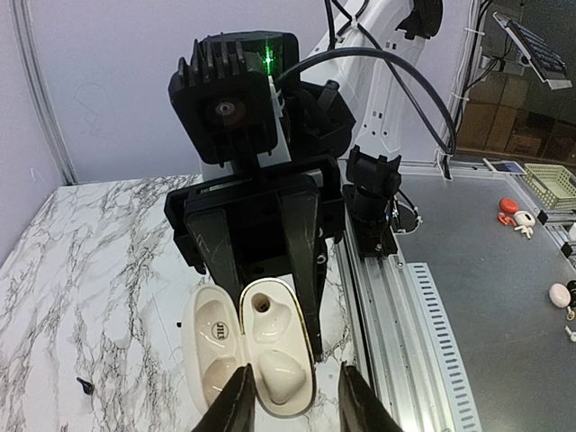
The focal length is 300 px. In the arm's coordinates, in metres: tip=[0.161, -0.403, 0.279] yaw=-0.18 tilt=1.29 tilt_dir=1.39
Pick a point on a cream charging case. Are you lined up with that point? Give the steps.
Cream charging case: at (268, 339)
Going straight down, the gripper lands at: (296, 380)
Offset right in the image ≈ -0.010 m
Offset up in the image ≈ 0.014 m
Image right, in the arm's axes = (cos(yaw), sin(yaw)) = (cos(-0.18), sin(-0.18)) = (0.984, -0.179)
Image up, in the arm's axes = (-sin(yaw), cos(yaw)) = (0.179, 0.984)
Move = offset right × image right + offset up × image up = -0.010 × (0.984, -0.179) + 0.014 × (0.179, 0.984) = (-0.007, 0.016) m
Target = tip + move = (0.161, -0.403) + (-0.007, 0.016) = (0.154, -0.387) m
Length of the move = √((-0.007)² + 0.016²) = 0.017 m
Lined up (within 0.02 m)? 0.017 < 0.02, so yes
